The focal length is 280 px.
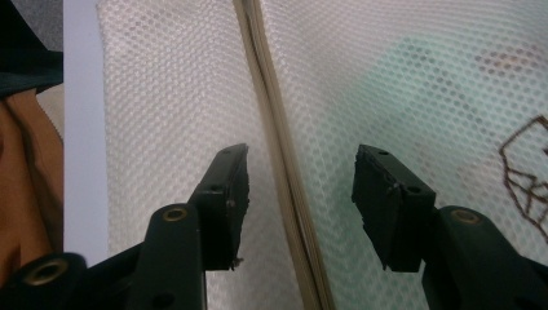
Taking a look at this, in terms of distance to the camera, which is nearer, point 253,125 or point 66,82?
point 253,125

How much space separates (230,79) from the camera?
0.480 ft

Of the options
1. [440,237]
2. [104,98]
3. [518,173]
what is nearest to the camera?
[440,237]

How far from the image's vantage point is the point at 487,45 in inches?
5.65

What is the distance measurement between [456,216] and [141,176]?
0.362 ft

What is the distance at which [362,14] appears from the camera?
16.2 cm

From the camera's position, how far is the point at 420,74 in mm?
146

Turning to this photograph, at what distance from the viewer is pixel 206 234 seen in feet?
0.242

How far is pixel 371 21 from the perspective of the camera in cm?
16.0

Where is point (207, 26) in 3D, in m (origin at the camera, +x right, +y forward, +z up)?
(-0.037, 0.155, 0.071)

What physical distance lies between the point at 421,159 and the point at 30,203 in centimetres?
23.4

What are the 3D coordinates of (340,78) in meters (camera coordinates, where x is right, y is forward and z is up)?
(0.036, 0.150, 0.041)

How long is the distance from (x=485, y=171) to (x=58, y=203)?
25.4cm

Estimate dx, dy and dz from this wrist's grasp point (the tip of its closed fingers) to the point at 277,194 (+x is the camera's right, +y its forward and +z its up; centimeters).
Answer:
(-0.7, -0.4, -0.9)

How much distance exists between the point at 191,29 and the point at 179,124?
6.2 centimetres

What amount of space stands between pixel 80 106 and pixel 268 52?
0.101 m

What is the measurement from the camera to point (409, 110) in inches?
5.21

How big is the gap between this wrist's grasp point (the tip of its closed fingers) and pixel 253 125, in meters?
0.029

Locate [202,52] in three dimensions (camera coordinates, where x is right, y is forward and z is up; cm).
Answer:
(-3.9, 15.2, 5.5)

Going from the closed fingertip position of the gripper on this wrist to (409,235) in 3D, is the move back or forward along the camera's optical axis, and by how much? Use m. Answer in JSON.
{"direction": "back", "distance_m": 0.041}

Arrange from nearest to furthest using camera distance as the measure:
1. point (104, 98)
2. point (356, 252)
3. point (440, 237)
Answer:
point (440, 237) < point (356, 252) < point (104, 98)

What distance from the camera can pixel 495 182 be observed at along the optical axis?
10.9cm

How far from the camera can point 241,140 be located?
0.123 m

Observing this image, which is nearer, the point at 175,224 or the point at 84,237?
the point at 175,224

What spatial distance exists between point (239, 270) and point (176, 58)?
114 mm

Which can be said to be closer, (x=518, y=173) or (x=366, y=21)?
(x=518, y=173)

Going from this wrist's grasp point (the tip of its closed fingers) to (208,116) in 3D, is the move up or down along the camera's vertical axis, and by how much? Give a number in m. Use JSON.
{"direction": "up", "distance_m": 0.024}
